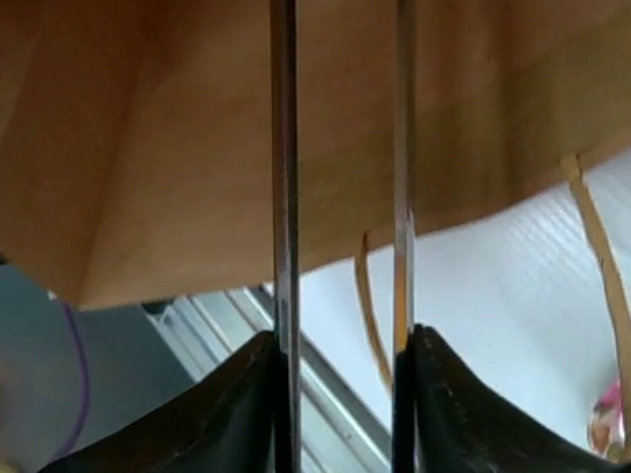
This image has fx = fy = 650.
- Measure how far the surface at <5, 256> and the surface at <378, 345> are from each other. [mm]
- Straight line: 193 mm.
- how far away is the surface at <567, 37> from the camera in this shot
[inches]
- 7.5 in from the camera.
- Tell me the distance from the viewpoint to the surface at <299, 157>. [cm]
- Approximately 24.4 cm.
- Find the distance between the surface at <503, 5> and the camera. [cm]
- It's 21.4 cm away.
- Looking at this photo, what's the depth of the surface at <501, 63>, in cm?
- The depth is 20.7 cm.
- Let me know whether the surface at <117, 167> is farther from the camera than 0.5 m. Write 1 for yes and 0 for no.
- 0
